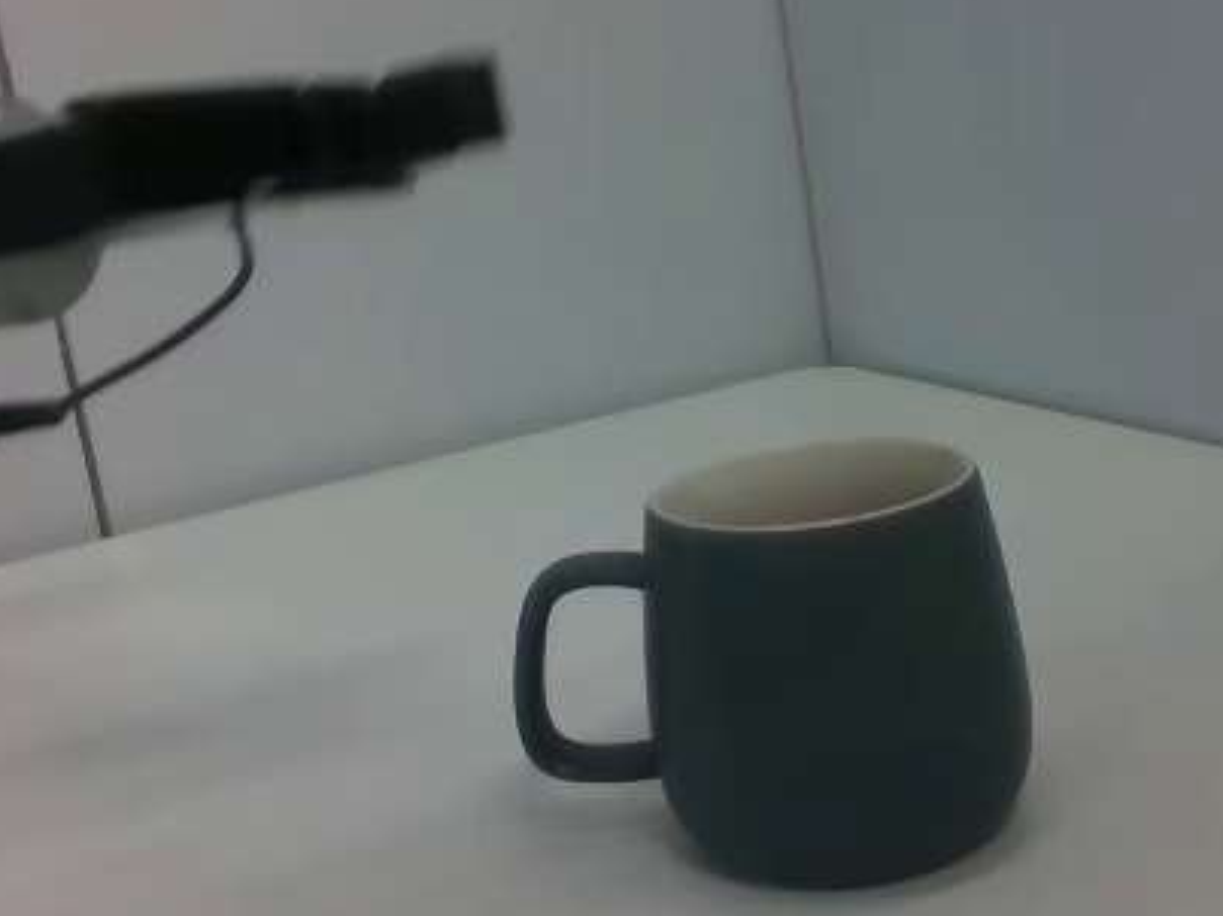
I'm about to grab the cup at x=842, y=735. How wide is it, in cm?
about 13.5 centimetres
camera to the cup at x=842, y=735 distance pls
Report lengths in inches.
about 16.7 inches
